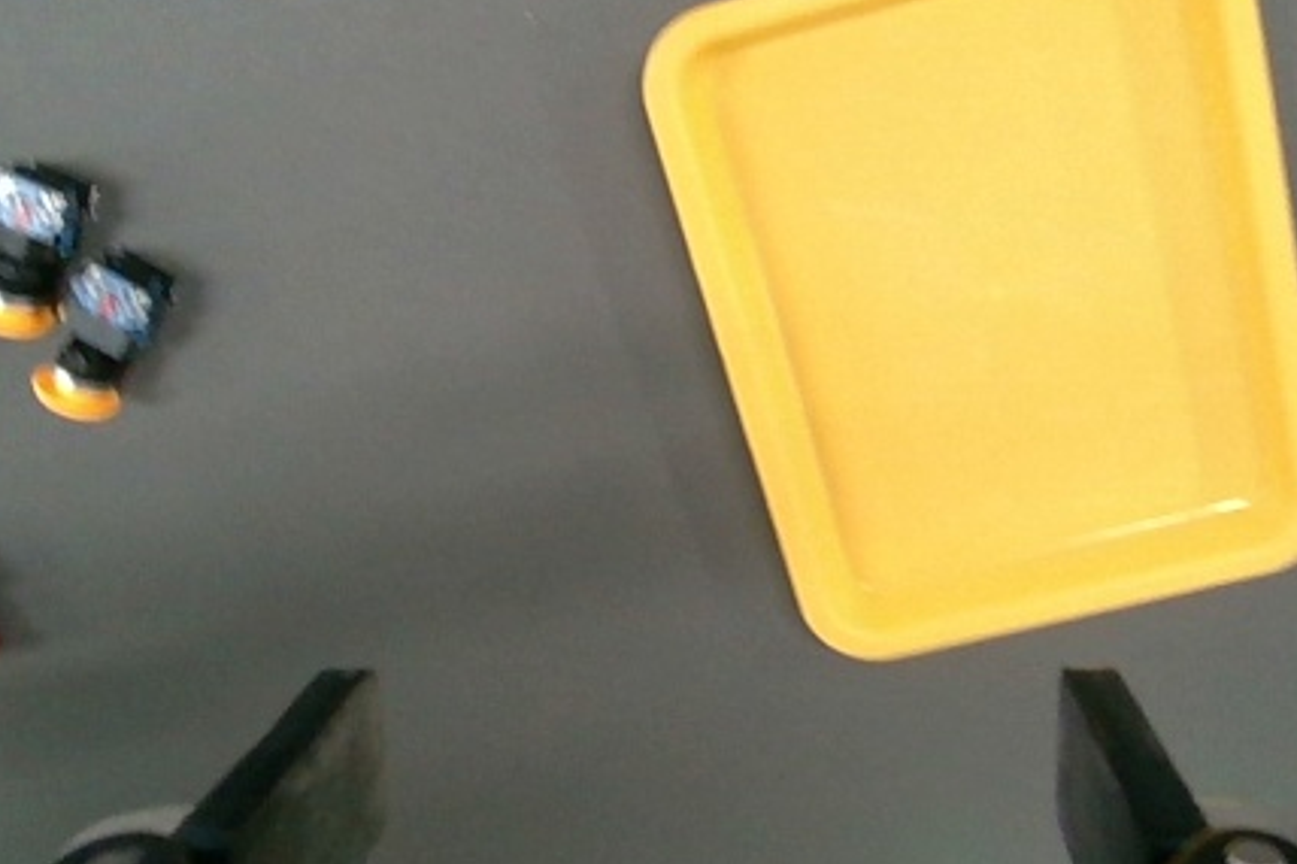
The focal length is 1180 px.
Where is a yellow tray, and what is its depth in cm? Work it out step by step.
Location: (980, 171)
Opposite edges: (723, 357), (1288, 206)
Size in the image = sqrt((1288 - 723)^2 + (357 - 206)^2) = 585 px
Real size ≈ 26.5 cm
Depth = focal length * real size / size in the image = 1180 * 26.5 / 585 = 53.5 cm
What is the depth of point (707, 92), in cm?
53.8
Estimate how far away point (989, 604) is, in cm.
59.6
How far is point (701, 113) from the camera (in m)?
0.54
